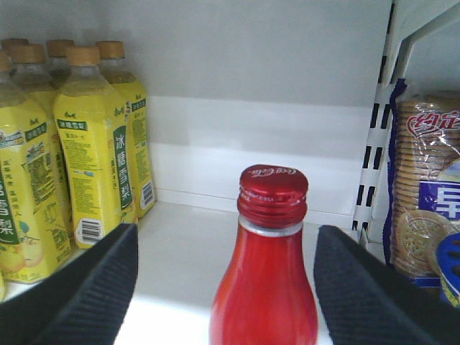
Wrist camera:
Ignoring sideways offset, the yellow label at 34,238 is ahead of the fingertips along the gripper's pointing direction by 18.6 centimetres.
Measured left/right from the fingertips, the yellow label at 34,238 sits 18.3 centimetres to the left.
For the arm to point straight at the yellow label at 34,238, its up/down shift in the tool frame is 11.7 centimetres down.
